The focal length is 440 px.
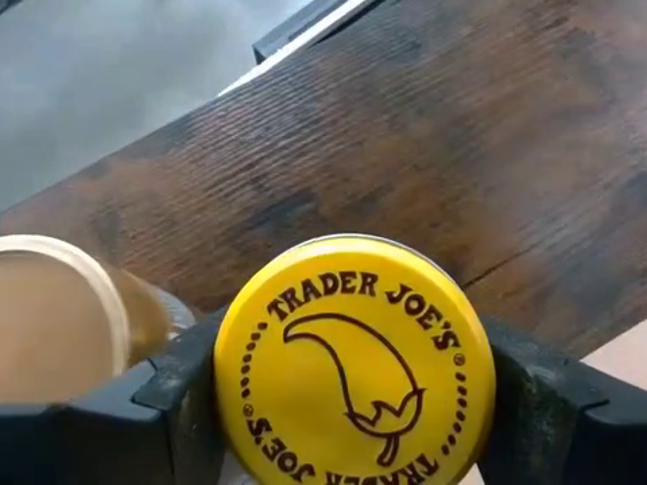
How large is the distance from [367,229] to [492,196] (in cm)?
6.3

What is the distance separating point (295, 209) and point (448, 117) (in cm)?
9.2

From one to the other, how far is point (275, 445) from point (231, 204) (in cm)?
15.8

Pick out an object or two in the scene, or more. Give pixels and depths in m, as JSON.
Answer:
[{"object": "round yellow-lidded jar", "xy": [356, 361], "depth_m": 0.075}]

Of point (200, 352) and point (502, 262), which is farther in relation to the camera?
point (502, 262)

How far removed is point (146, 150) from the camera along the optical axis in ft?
0.75

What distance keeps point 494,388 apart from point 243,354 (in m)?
0.04

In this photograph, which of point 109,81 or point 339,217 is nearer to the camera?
point 339,217

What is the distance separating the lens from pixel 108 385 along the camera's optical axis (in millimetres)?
64

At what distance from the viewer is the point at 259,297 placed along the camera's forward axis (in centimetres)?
7.6

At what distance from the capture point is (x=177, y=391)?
0.204 ft

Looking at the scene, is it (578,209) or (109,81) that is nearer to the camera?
(578,209)

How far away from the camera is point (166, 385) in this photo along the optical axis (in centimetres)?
6.3

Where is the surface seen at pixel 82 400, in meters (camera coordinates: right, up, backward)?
(-0.035, -0.023, -0.060)

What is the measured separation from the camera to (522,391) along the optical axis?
0.232 feet

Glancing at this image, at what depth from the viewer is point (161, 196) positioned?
21.9cm

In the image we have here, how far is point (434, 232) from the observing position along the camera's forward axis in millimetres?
211

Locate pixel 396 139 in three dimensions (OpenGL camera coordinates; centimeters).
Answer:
(3.7, 5.3, -22.6)
